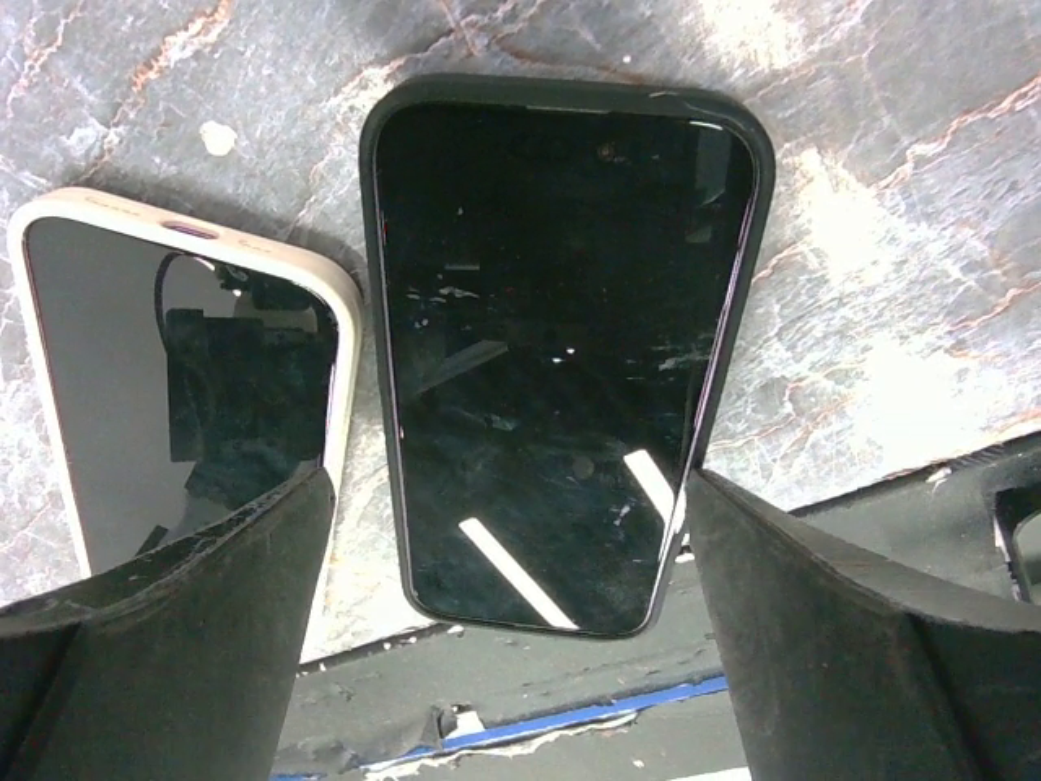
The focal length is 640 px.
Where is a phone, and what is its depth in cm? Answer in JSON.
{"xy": [565, 228], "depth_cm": 12.3}
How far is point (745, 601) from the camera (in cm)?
11.2
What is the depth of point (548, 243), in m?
0.125
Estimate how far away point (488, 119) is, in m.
0.113
